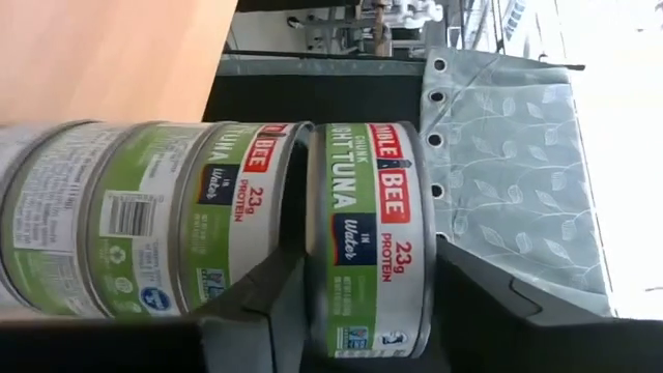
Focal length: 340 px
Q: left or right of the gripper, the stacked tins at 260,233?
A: Left
